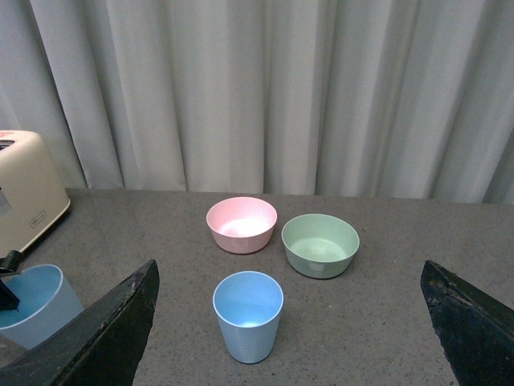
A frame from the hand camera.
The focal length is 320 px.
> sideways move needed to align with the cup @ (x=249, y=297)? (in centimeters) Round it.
2 cm to the left
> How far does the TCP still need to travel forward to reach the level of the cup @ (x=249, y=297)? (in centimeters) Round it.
21 cm
